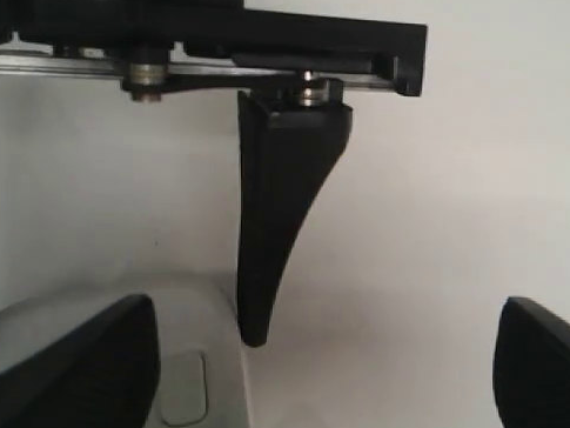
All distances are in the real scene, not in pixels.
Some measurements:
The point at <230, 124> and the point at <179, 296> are 78mm apart.
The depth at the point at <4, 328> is 169mm.
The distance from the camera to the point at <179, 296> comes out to 172mm.
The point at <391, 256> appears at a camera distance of 201mm.
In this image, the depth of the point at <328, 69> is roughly 138mm.
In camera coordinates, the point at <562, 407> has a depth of 81mm.
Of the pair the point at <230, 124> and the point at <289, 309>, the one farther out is the point at <230, 124>.
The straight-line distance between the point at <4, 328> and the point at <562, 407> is 147mm.
